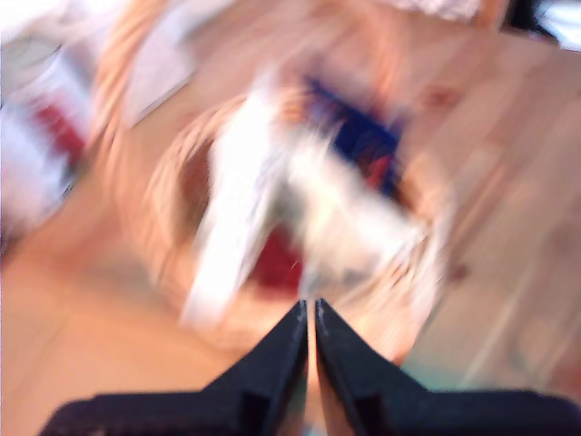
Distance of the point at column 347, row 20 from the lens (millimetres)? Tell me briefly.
The distance between the lens and the point at column 347, row 20 is 576 mm.

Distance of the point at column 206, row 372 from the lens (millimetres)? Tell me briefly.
The distance between the lens and the point at column 206, row 372 is 318 mm.

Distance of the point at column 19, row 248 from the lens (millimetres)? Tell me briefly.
The distance between the lens and the point at column 19, row 248 is 421 mm.

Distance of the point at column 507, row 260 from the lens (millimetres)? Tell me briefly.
The distance between the lens and the point at column 507, row 260 is 336 mm.

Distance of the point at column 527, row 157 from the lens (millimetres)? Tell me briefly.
The distance between the lens and the point at column 527, row 157 is 393 mm.

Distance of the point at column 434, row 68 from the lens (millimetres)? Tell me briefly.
The distance between the lens and the point at column 434, row 68 is 489 mm.

